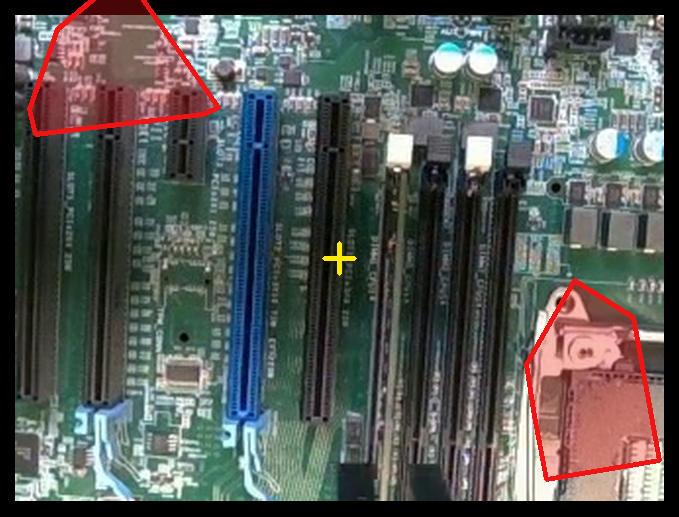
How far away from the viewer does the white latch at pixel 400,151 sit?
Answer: About 19.9 cm from the camera.
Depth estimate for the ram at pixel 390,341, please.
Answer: Its depth is about 21.8 cm.
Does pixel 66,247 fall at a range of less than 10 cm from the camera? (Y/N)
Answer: N
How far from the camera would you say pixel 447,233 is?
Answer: It's roughly 21.8 cm from the lens.
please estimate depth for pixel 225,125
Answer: The camera is 21.9 cm from pixel 225,125.
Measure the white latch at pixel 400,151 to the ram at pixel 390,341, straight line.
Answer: I get 5.5 cm.
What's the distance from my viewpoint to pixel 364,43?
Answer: Looks like 21.8 cm.
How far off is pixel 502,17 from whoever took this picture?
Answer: Roughly 21.6 cm.
